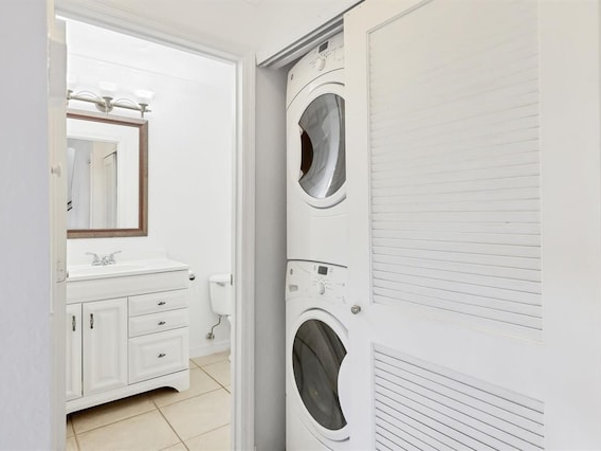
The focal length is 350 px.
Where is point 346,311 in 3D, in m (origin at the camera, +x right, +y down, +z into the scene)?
(0.18, 0.33, 1.33)

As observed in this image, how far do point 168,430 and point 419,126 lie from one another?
2.14 metres

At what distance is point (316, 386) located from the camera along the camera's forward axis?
1.50 metres

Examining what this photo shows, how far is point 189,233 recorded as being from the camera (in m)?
3.09

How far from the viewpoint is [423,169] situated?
3.29ft

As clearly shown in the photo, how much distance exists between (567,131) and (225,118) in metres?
2.95

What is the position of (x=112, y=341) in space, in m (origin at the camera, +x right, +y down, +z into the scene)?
(-1.20, 0.74, 2.23)

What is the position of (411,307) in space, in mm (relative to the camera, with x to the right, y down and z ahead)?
(337, 249, 1042)

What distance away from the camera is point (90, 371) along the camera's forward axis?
2154mm

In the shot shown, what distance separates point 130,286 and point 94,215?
750 mm

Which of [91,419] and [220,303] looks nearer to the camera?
[91,419]

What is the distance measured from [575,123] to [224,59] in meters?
1.46

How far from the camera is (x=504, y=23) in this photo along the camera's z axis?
2.63ft

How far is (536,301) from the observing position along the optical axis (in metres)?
0.75

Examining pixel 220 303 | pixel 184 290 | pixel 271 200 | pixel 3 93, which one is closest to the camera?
pixel 3 93

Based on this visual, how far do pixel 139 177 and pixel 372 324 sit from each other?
2.40 meters

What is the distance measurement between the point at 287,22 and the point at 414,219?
1.15m

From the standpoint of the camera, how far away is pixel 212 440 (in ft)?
6.37

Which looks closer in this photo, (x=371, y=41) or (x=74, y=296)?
(x=371, y=41)

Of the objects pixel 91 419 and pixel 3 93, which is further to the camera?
pixel 91 419

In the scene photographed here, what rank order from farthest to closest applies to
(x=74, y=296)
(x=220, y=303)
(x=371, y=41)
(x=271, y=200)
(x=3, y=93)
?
(x=220, y=303) > (x=74, y=296) > (x=271, y=200) > (x=371, y=41) > (x=3, y=93)

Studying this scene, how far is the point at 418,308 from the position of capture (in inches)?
40.2

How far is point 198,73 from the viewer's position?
9.40ft
